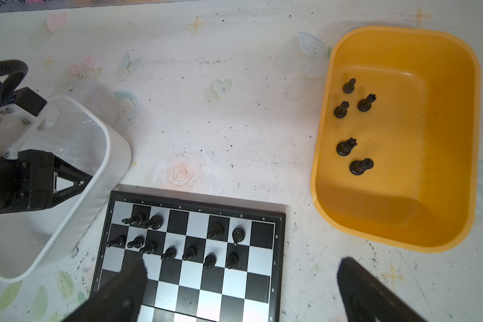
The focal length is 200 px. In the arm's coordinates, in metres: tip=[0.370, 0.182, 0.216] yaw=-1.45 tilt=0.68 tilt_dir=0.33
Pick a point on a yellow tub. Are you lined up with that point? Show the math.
Yellow tub: at (442, 152)
Spot straight below the gripper: (263, 221)
Offset right in the picture ≈ 0.228 m
Offset up in the picture ≈ 0.082 m
Picture right, in the arm's axes = (cos(yaw), sin(yaw)) = (cos(-1.45), sin(-1.45)) = (0.121, -0.993)
Picture up, in the arm's axes = (-sin(yaw), cos(yaw)) = (0.993, 0.121)
Move = offset right × picture right + offset up × picture up = 0.228 × (0.121, -0.993) + 0.082 × (0.993, 0.121) = (0.109, -0.216) m
Goal = tip + move = (0.370, 0.182) + (0.109, -0.216) = (0.479, -0.034) m
Distance to move = √(0.109² + (-0.216)²) = 0.242 m
Lined up (within 0.02 m)? 0.242 ≥ 0.02, so no
